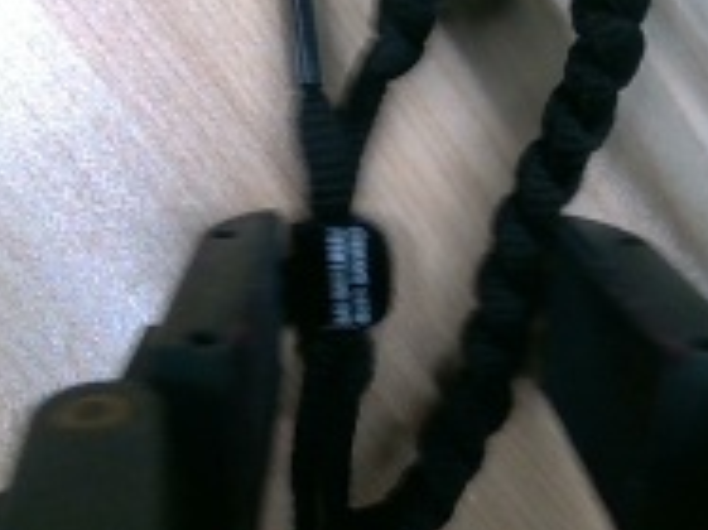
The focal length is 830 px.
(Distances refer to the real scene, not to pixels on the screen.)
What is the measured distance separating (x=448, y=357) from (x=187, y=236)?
38mm

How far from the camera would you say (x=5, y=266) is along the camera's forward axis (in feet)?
0.35

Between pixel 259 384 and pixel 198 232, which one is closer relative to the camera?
pixel 259 384

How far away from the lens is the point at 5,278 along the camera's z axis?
10.7 centimetres

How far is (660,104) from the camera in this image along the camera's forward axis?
0.343ft

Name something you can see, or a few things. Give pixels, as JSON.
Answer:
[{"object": "black braided cord", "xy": [603, 47]}]

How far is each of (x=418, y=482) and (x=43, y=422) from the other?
0.154ft

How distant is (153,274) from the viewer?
107mm

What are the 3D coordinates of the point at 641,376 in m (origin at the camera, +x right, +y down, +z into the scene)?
(0.025, 0.010, 0.072)

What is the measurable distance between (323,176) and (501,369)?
0.03m

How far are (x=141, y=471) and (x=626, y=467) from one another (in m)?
0.04

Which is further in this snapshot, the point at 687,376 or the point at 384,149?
the point at 384,149

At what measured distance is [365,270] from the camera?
0.320 ft

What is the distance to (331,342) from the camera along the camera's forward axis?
0.297 feet

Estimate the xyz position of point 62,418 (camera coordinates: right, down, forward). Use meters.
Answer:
(-0.024, 0.012, 0.067)

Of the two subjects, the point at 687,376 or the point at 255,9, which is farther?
the point at 255,9

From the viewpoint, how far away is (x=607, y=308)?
78 mm

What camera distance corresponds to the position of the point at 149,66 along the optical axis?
10.3cm
